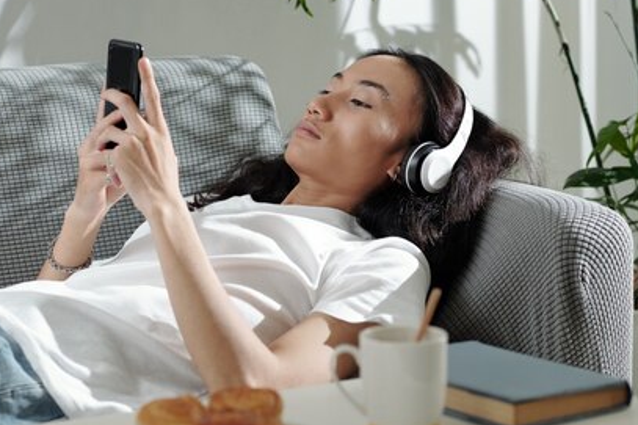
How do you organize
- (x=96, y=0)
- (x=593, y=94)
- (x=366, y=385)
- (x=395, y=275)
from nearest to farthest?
(x=366, y=385), (x=395, y=275), (x=96, y=0), (x=593, y=94)

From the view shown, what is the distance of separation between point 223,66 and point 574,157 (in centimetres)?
150

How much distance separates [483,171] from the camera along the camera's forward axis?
2.00 m

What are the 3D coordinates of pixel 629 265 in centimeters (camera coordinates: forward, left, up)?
(175, -39, -7)

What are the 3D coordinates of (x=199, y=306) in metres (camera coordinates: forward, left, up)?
(1.51, 0.13, -0.10)

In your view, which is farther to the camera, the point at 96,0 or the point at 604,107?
the point at 604,107

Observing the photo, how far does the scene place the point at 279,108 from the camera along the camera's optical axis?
10.5 feet

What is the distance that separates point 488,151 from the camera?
6.68ft

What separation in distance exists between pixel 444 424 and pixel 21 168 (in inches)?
45.5

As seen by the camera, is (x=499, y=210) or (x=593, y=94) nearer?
(x=499, y=210)

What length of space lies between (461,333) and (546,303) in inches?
7.8

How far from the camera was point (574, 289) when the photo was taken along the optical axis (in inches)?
66.7

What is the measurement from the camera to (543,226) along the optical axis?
1.76m

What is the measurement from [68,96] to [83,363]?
2.22 feet

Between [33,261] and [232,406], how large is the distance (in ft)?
3.61

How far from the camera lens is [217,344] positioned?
149 cm

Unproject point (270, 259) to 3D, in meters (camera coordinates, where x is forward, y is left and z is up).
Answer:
(1.80, 0.06, -0.06)

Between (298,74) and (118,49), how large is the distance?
1.49 meters

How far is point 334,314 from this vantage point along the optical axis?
1.61m

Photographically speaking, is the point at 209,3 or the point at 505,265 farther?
the point at 209,3

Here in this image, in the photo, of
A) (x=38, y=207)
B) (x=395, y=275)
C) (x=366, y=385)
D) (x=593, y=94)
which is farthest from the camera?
(x=593, y=94)

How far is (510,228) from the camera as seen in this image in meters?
1.85

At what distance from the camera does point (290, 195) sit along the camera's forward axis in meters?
2.05
